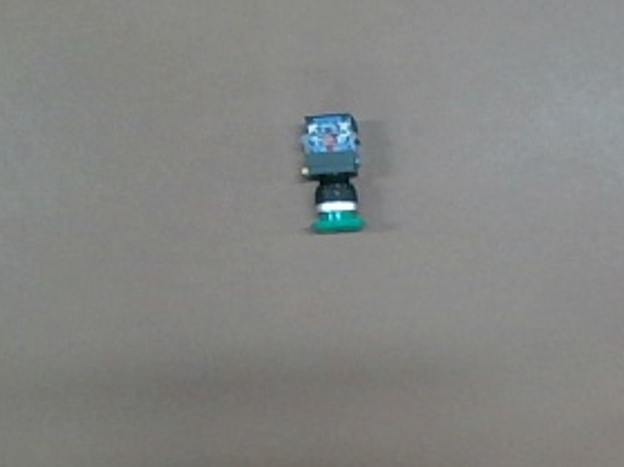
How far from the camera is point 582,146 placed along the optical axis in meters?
0.606

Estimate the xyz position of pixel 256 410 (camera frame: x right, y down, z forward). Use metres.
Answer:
(-0.042, 0.133, 0.656)

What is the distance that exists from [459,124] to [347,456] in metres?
0.259

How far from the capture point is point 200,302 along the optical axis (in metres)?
0.662

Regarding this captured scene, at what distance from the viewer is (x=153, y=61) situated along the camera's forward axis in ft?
2.175

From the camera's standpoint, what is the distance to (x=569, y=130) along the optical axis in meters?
0.607

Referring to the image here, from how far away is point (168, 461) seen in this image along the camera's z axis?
0.670 metres

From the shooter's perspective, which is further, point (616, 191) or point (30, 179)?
point (30, 179)

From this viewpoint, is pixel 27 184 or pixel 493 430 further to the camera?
pixel 27 184

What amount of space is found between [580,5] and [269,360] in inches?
13.30

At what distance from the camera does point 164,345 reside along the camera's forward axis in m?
0.668

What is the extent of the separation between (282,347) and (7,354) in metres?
0.207

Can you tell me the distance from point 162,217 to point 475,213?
0.227 m

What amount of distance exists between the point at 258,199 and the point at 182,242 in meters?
0.064

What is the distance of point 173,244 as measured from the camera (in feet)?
2.179

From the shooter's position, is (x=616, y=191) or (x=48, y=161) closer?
(x=616, y=191)

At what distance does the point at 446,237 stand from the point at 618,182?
13.0 cm

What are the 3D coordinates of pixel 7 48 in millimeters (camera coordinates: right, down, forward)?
(-210, -127, 683)

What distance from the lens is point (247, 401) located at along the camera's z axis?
0.657 meters

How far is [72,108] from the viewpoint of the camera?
0.675 meters

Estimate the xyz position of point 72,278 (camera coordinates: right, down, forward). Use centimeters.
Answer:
(-17.3, 3.5, 67.9)
